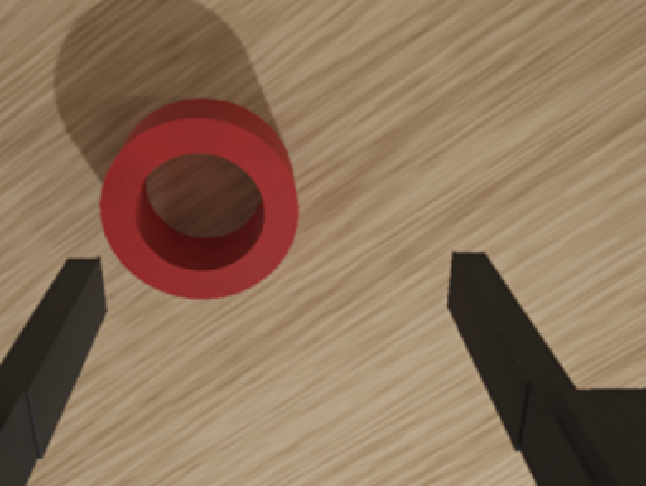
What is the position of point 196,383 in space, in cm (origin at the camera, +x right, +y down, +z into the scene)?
(-4.0, 4.4, 20.3)

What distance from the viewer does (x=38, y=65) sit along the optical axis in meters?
0.153

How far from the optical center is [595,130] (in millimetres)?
178

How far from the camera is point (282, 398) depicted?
0.685 feet

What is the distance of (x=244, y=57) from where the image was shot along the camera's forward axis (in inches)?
6.22

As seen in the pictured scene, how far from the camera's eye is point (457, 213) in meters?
0.185

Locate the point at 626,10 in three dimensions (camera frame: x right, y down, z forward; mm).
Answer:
(77, -59, 164)

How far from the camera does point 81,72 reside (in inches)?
6.10

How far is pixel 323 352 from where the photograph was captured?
20.2cm

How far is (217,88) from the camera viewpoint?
0.528 ft

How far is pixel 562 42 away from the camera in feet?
0.543
